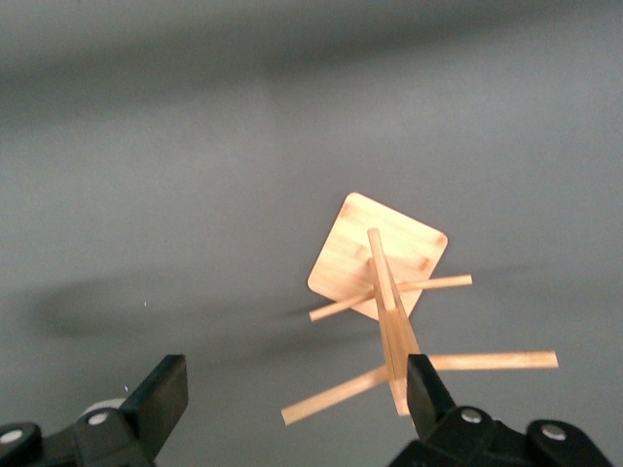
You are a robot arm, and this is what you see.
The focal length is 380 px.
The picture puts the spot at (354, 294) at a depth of 0.577m.
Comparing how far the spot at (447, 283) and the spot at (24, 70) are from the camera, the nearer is the spot at (447, 283).
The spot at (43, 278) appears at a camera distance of 0.628m.
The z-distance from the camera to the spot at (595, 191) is 0.531m.
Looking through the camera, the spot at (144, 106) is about 0.572m away.
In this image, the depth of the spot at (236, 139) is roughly 0.567m.
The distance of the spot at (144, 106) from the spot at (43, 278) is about 0.339m.
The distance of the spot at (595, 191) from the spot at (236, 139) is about 0.525m.
